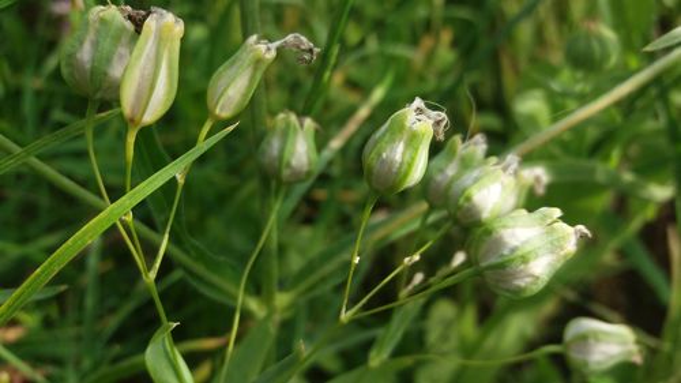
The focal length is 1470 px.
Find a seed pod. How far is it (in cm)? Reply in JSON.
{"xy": [523, 250], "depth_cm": 16.1}
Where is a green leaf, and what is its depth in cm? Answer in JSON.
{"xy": [605, 179], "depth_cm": 20.9}
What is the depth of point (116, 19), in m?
0.150
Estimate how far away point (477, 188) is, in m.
0.169
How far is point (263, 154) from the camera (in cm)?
17.8
